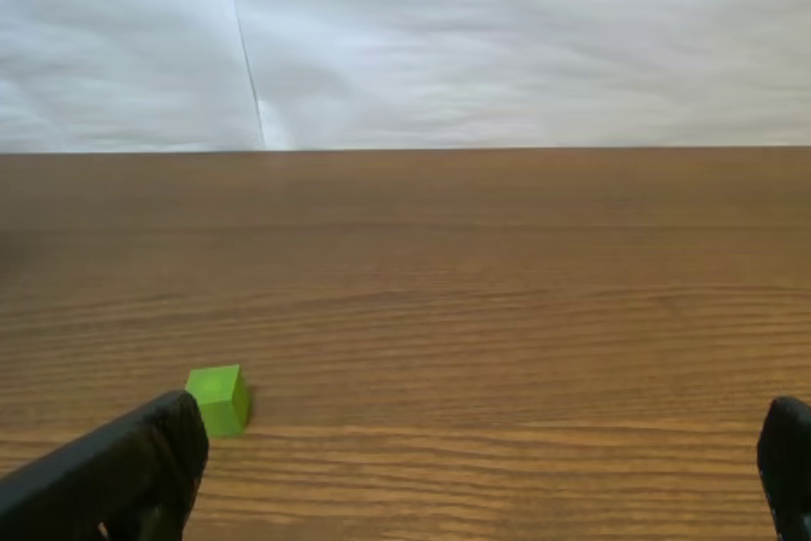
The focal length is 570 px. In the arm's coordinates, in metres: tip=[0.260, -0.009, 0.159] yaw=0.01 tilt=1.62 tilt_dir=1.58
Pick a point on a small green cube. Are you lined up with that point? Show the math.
Small green cube: pixel (217, 387)
Going straight down, the gripper lands: below the picture
Offset right in the picture ≈ -0.152 m
Offset up in the picture ≈ 0.139 m
Picture right, in the arm's axes = (cos(yaw), sin(yaw)) = (cos(0.01), sin(0.01)) = (1.000, 0.010)
Picture up, in the arm's axes = (-sin(yaw), cos(yaw)) = (-0.010, 1.000)
Move = offset right × picture right + offset up × picture up = -0.152 × (1.000, 0.010) + 0.139 × (-0.010, 1.000) = (-0.153, 0.137) m
Target = tip + move = (0.260, -0.009) + (-0.153, 0.137) = (0.107, 0.128) m
Distance to move = √((-0.153)² + 0.137²) = 0.205 m
Lined up (within 0.02 m)? 0.205 ≥ 0.02, so no
